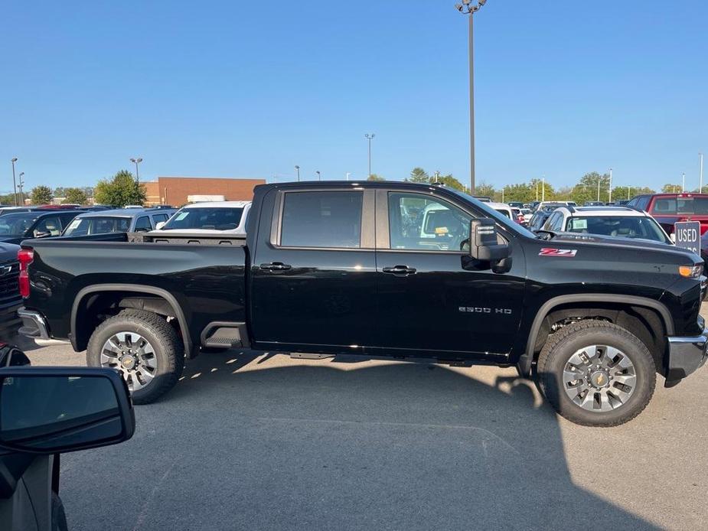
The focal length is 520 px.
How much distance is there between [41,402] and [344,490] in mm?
2337

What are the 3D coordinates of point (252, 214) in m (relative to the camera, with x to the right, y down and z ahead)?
(-0.96, -0.48, 4.96)

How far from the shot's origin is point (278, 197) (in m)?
4.98

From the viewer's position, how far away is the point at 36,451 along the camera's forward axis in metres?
1.54

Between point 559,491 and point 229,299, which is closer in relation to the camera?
point 559,491

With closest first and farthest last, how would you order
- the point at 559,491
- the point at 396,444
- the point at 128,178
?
1. the point at 559,491
2. the point at 396,444
3. the point at 128,178

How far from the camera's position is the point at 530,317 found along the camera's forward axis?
4469 millimetres

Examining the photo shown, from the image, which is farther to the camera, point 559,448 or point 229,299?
point 229,299

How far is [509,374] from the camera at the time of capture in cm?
582

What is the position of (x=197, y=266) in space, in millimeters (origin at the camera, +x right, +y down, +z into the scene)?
(-1445, 11, 4824)

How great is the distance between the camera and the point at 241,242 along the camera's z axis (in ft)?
19.3

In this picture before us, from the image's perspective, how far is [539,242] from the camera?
4.53m

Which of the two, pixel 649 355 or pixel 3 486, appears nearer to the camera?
pixel 3 486

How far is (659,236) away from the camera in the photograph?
343 inches

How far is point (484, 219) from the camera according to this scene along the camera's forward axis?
4215 mm

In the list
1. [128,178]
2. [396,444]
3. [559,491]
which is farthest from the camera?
[128,178]

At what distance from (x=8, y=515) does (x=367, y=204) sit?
367 cm

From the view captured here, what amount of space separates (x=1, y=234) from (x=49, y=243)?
807cm

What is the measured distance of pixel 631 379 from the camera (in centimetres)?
437

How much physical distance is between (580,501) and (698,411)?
7.24ft

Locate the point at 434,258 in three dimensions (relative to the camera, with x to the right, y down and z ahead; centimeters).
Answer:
(70, -6, 455)

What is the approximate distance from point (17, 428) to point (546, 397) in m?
4.09

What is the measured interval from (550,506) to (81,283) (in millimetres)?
4353
